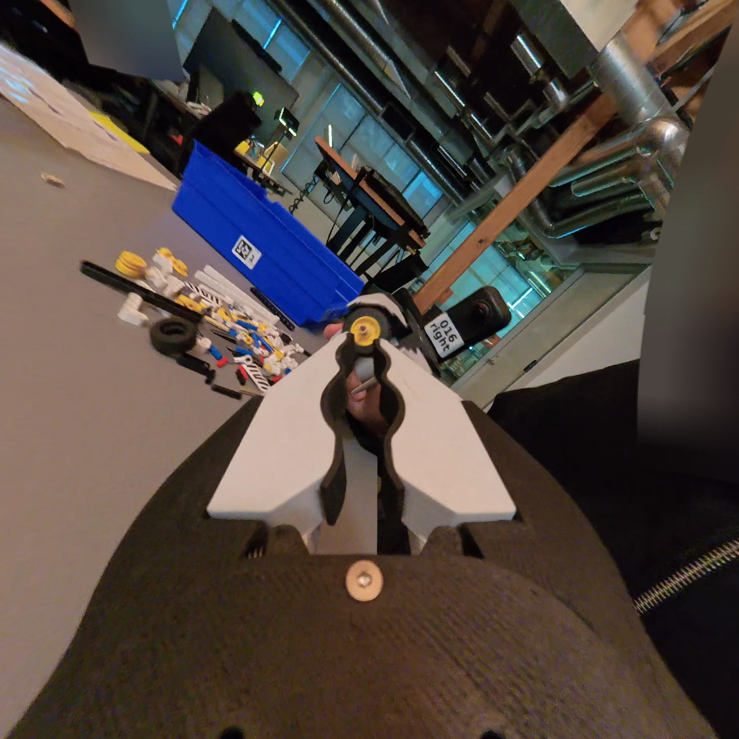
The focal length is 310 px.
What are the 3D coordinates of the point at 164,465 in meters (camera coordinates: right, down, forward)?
(-0.112, 0.052, 0.169)

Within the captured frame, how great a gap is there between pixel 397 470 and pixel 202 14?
7.841 m

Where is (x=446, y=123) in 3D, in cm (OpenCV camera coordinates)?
(110.6, -352.8, 444.4)

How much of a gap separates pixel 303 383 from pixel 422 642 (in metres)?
0.073

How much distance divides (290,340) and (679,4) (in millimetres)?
3787

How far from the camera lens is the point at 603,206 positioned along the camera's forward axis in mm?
2940

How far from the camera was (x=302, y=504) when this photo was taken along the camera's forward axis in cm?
6.7

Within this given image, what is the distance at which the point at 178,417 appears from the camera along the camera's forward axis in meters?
0.199

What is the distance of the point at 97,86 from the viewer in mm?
1976

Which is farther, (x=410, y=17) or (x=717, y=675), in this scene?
(x=410, y=17)

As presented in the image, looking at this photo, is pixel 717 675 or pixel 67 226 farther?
pixel 67 226

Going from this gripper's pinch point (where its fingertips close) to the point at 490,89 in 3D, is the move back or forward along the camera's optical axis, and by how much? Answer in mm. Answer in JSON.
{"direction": "forward", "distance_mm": 3405}

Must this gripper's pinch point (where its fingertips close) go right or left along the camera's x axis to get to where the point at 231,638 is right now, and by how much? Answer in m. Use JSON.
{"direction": "left", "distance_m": 0.020}

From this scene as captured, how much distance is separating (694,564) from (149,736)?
26.2cm

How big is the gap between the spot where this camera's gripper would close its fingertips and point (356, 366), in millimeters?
62

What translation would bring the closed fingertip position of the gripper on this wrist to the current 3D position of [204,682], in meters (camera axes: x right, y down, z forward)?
(-0.021, 0.055, -0.112)

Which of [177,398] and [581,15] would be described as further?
[581,15]

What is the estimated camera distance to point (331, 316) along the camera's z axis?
0.535m

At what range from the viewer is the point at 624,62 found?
6.360 feet

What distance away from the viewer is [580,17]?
1.834 meters

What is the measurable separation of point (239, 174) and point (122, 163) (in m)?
0.167

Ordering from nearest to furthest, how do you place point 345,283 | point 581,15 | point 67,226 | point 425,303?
point 67,226
point 345,283
point 581,15
point 425,303

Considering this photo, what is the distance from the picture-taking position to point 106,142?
1.589ft

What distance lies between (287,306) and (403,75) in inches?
217.54

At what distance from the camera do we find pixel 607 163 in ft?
7.542

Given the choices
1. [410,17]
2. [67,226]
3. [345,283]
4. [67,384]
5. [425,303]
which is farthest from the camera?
[410,17]

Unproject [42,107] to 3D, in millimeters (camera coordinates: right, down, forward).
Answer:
(-436, -349, 414)
